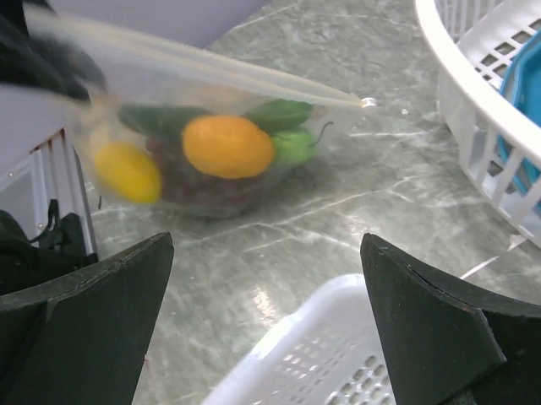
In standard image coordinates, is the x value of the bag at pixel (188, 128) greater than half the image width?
No.
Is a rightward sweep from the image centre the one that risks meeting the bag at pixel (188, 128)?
No.
